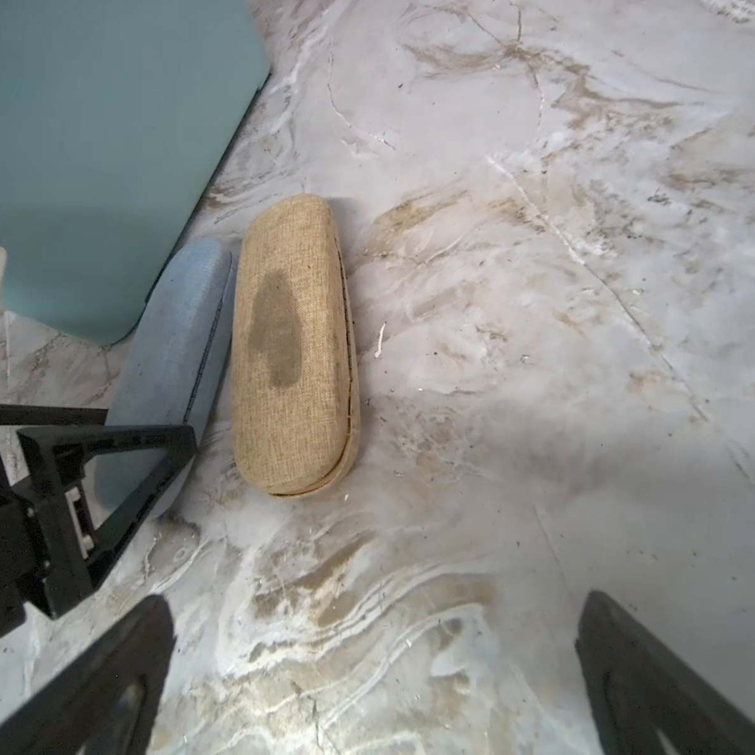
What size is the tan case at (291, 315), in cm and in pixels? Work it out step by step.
Actual size ≈ 15.3 cm
Opposite edges: (288, 199), (298, 495)
Size in pixels = √((298 - 288)² + (495 - 199)²) = 296 px
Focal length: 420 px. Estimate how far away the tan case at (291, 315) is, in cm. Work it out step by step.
Depth = focal length × actual size / size in pixels = 420 × 15.3 / 296 = 21.7 cm
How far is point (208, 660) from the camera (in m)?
0.198
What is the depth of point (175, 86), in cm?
28.0
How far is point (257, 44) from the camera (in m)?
0.333
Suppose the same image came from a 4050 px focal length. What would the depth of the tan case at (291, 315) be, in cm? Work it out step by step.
Depth = focal length × actual size / size in pixels = 4050 × 15.3 / 296 = 209.3 cm
